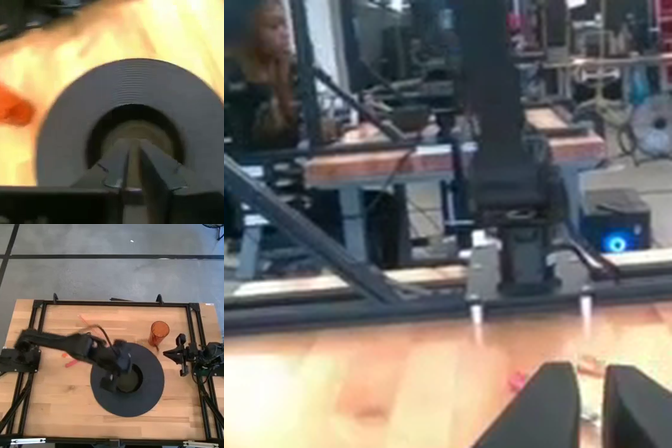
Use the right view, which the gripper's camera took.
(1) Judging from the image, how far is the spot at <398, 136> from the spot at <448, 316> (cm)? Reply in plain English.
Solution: Approximately 105.0 centimeters.
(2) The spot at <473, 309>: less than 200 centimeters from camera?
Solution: Yep
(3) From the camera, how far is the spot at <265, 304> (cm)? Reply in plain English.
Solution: About 75.9 centimeters.
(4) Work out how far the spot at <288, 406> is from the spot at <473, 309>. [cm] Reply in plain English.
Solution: Looks like 20.7 centimeters.
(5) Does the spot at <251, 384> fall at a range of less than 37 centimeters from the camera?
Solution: Nope
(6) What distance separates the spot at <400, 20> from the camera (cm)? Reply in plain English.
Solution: Close to 355.0 centimeters.
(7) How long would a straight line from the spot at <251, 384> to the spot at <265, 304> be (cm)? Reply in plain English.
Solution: Somewhere around 13.8 centimeters.
